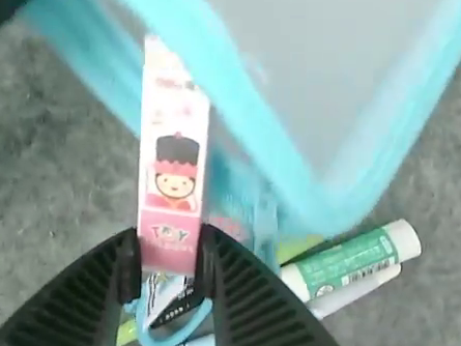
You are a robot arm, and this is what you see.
> Let's figure out how wide the pink stationery stick is.
1.8 cm
> Estimate the distance from the camera to the pink stationery stick.
A: 20.0 cm
B: 33.7 cm
C: 56.9 cm
D: 11.9 cm
D
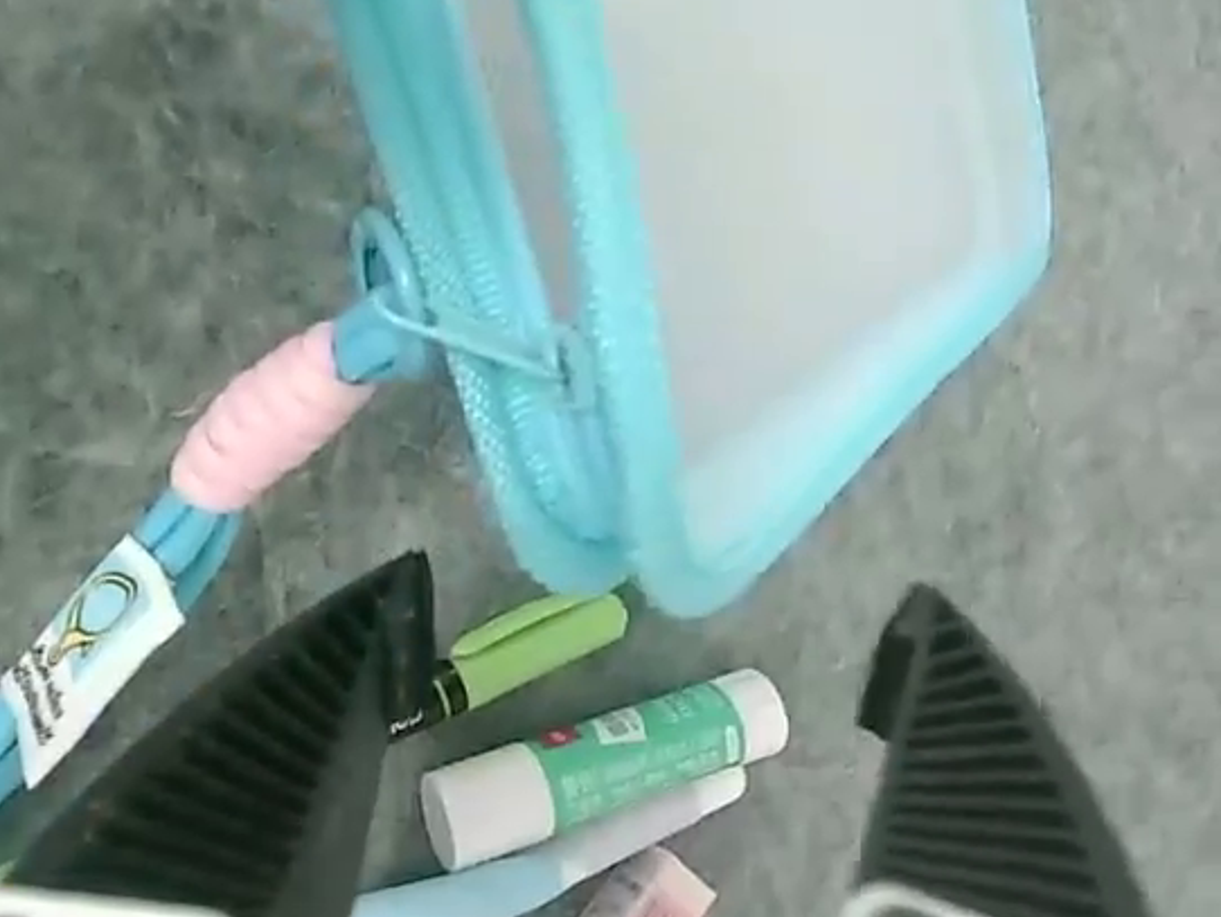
> Estimate the distance from the camera to the glue stick near (496, 800).
A: 19.9 cm
B: 75.6 cm
C: 38.8 cm
A
